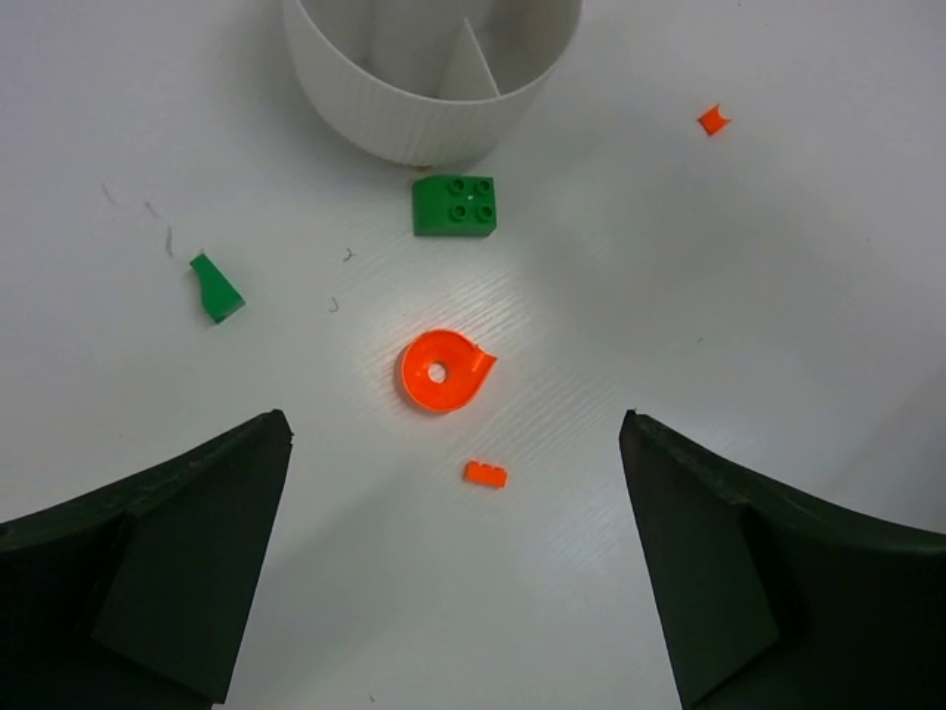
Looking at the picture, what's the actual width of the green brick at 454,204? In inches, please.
~1.4in
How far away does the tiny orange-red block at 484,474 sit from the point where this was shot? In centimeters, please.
~34.3cm
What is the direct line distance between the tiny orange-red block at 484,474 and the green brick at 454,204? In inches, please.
~6.3in
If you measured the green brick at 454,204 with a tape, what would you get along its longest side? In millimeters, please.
~51mm
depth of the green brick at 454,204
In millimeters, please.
~340mm
